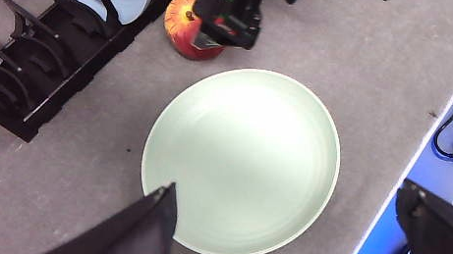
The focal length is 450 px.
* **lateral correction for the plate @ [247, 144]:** left
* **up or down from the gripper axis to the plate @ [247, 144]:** down
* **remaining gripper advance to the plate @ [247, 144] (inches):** 12
